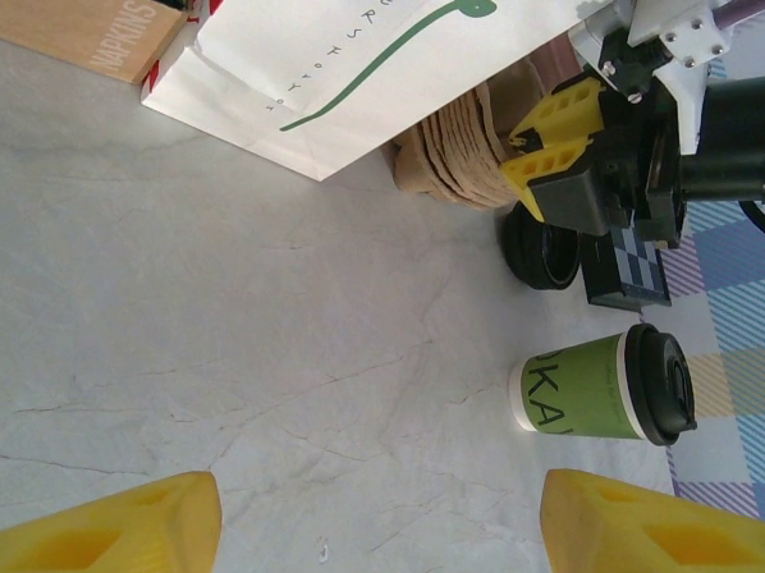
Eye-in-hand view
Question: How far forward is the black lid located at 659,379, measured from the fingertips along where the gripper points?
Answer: approximately 8.5 inches

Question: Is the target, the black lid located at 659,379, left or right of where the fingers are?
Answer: right

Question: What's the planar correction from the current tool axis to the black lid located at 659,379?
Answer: right 7.6 inches, down 4.7 inches

